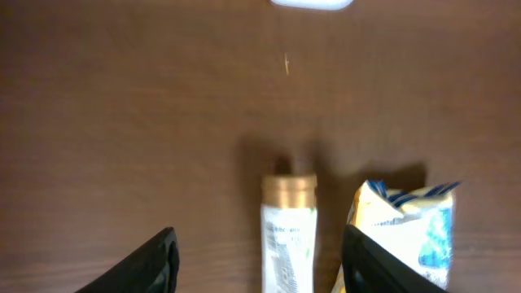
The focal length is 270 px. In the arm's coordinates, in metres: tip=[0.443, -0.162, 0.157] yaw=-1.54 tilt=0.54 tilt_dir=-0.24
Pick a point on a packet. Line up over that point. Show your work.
Packet: at (402, 218)
Where the gripper would land: (233, 192)
Offset right in the image ≈ 0.150 m
Offset up in the image ≈ -0.022 m
Image right, in the arm's axes = (cos(yaw), sin(yaw)) = (cos(-1.54), sin(-1.54)) = (0.031, -1.000)
Image up, in the arm's axes = (-sin(yaw), cos(yaw)) = (1.000, 0.031)
Move = offset right × image right + offset up × image up = 0.150 × (0.031, -1.000) + (-0.022) × (1.000, 0.031) = (-0.017, -0.151) m
Goal = tip + move = (0.443, -0.162) + (-0.017, -0.151) = (0.426, -0.313) m
Distance to move = √((-0.017)² + (-0.151)²) = 0.152 m
Lined up already (within 0.02 m)? 0.152 ≥ 0.02, so no
